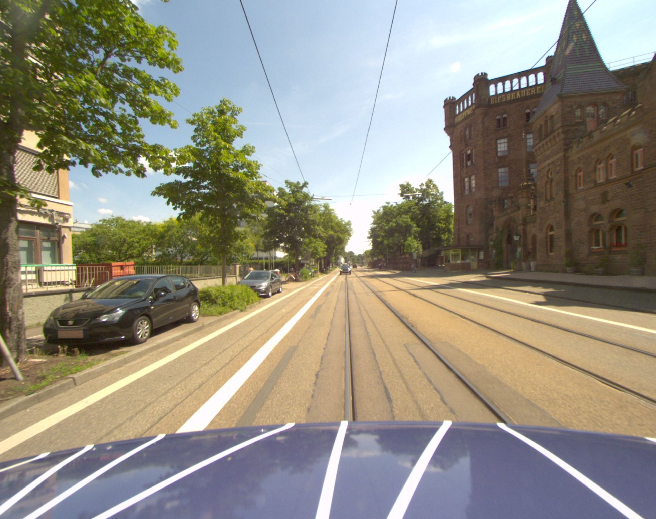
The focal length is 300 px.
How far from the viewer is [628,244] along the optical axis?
15.3 metres

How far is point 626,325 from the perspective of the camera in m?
6.84

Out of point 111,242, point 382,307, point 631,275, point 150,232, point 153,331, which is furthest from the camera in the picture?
point 150,232

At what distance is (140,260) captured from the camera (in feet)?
111

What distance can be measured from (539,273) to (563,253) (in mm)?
2581

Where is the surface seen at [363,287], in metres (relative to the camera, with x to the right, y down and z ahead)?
(2.37, 1.87, 19.76)

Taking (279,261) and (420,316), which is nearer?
(420,316)

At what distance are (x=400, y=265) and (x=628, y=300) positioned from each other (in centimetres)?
5181

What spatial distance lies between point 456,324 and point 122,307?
7649 mm

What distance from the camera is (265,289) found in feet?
52.6

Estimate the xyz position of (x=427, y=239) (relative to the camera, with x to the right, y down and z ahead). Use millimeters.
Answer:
(23015, -4530, 68546)

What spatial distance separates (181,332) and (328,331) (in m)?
4.02

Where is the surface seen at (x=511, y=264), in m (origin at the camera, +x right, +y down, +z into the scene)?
(19.30, 0.60, 30.87)

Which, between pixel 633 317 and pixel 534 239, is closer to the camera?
pixel 633 317

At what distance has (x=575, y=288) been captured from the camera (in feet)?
45.0

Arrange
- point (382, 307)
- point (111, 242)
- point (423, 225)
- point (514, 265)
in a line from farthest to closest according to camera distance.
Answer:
point (423, 225)
point (111, 242)
point (514, 265)
point (382, 307)

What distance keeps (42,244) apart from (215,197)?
1480 centimetres

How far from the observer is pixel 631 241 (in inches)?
594

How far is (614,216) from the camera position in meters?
16.4

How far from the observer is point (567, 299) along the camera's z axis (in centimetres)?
1124

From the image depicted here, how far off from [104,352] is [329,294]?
1154cm

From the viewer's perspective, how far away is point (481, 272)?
99.0 feet

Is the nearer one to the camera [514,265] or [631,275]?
[631,275]
